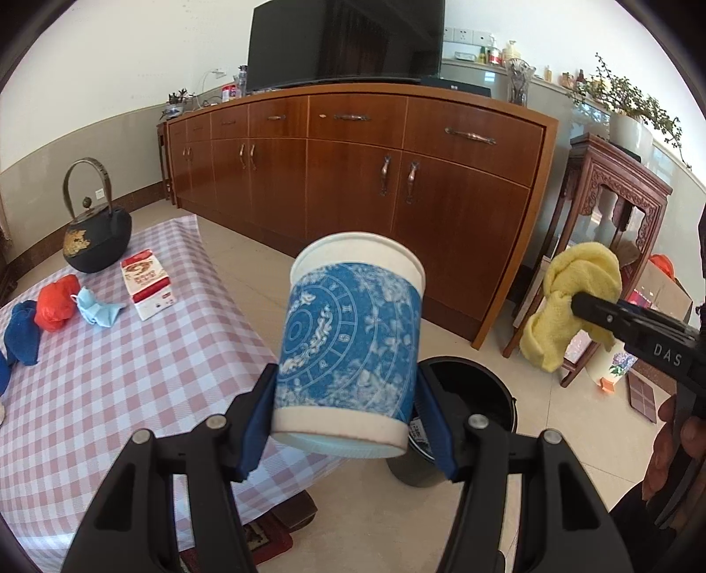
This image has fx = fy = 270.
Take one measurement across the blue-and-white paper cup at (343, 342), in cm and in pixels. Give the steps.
Physical size ≈ 5.1 cm
Opposite edges: (283, 335), (417, 352)
Size in pixels = sqrt((417 - 283)^2 + (352 - 335)^2) = 135 px
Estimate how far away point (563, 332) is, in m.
0.135
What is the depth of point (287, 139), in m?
0.902
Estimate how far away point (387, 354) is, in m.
0.088
